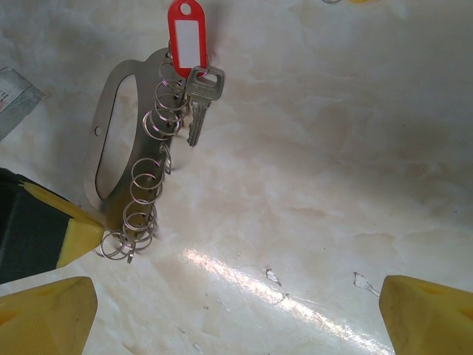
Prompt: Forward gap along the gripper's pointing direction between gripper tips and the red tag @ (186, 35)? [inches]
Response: 5.1 in

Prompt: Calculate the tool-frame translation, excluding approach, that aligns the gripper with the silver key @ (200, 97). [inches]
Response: left 1.0 in and up 1.5 in

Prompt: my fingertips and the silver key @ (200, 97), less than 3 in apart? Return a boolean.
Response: false

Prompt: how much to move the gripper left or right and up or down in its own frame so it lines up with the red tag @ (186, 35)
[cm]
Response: left 3.1 cm and up 7.5 cm

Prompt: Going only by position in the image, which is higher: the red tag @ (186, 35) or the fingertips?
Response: the red tag @ (186, 35)

